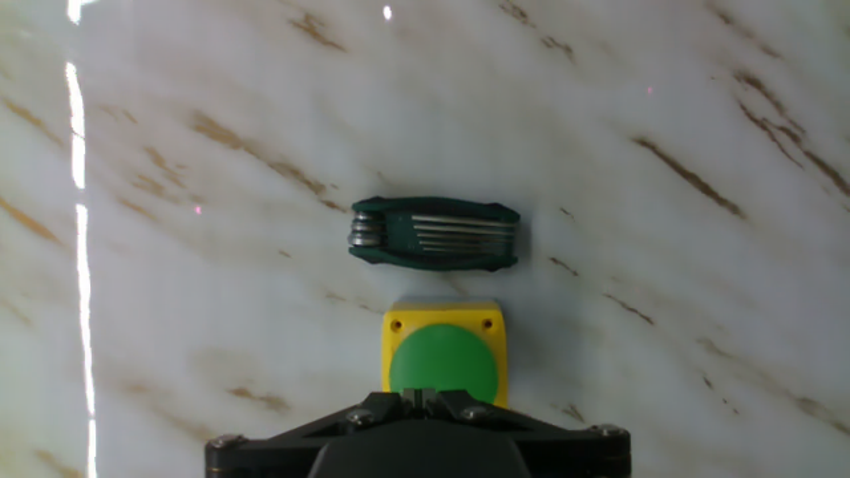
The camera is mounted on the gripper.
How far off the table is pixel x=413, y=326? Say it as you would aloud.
six centimetres

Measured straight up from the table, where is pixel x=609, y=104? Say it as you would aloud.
zero centimetres

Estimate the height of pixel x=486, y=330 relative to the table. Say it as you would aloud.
six centimetres

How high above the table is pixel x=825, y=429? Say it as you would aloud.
zero centimetres

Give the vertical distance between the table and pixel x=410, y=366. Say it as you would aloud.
eight centimetres

